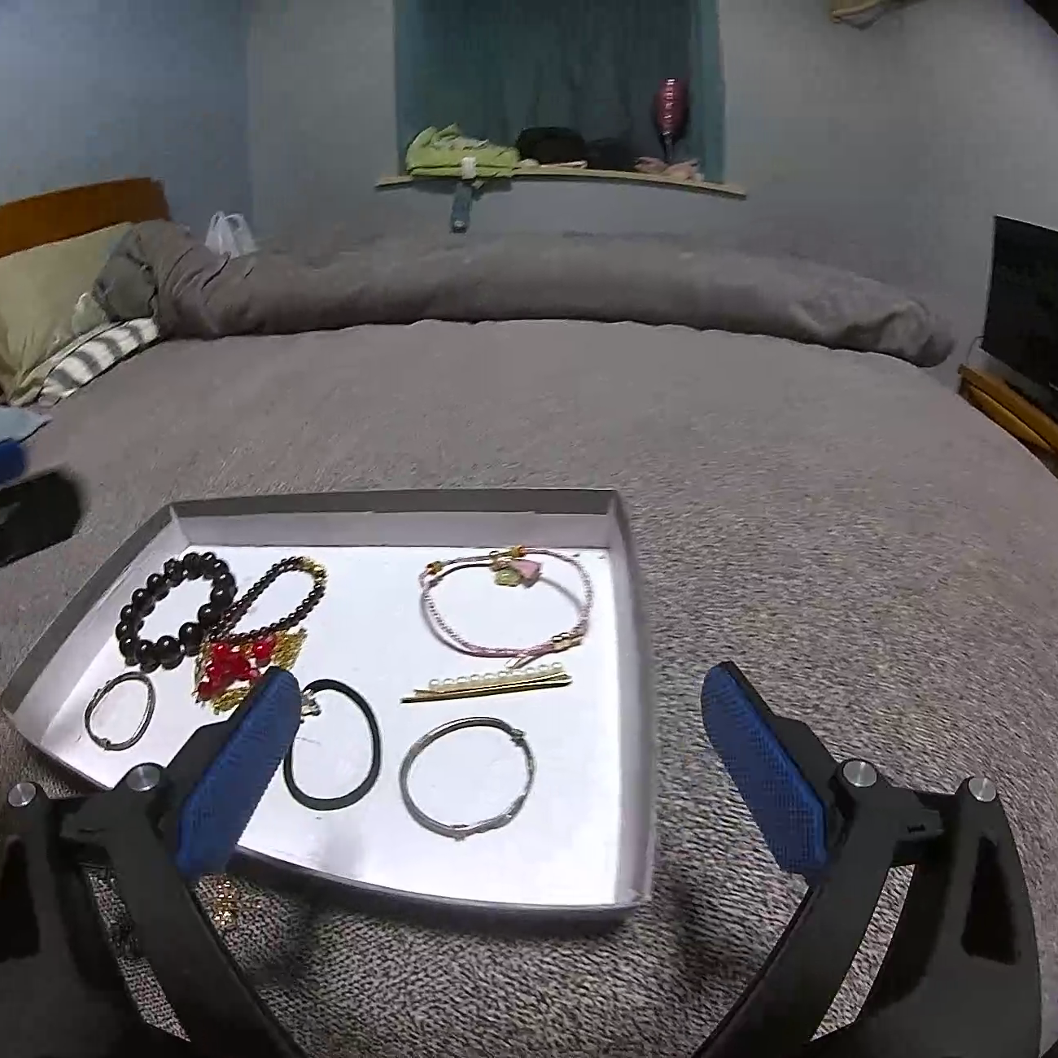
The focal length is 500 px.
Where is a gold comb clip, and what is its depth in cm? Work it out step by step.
Position in the image: (509, 681)
Endpoints: (409, 695), (567, 673)
Size in the image = √((567 - 409)² + (695 - 673)²) = 160 px
Real size ≈ 6.5 cm
Distance = focal length × real size / size in the image = 500 × 6.5 / 160 = 20.3 cm
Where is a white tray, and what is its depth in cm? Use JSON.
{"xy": [576, 850], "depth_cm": 13.8}
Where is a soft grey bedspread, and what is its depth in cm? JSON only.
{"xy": [838, 531], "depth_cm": 26.7}
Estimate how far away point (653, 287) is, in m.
0.67
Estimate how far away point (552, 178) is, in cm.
171.3
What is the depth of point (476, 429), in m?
0.41
